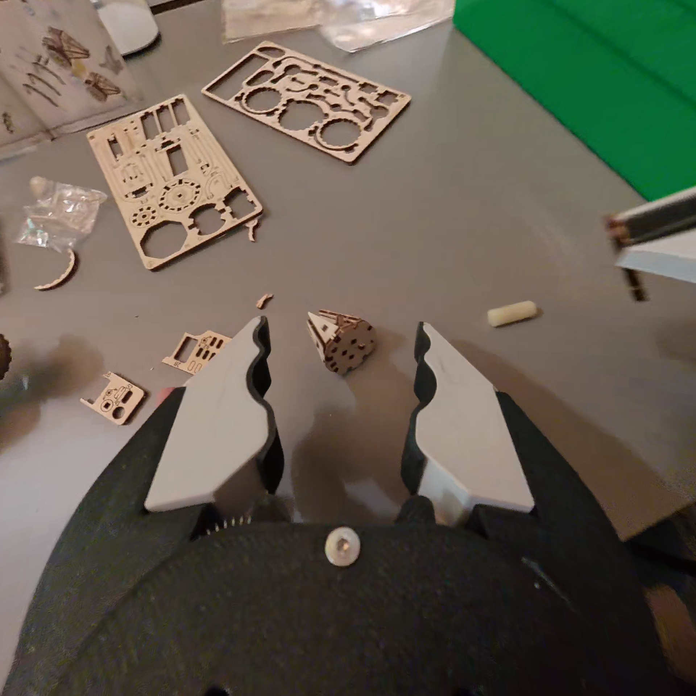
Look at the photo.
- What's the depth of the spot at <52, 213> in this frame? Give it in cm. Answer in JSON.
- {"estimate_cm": 21.7}
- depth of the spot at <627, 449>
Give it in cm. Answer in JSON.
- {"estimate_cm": 15.0}
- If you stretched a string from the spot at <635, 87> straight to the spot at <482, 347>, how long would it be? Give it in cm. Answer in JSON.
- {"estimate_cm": 18.6}
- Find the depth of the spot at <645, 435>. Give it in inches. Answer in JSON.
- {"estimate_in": 6.0}
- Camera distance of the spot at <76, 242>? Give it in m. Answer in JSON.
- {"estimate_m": 0.213}
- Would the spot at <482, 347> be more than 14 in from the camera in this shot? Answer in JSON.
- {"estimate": false}
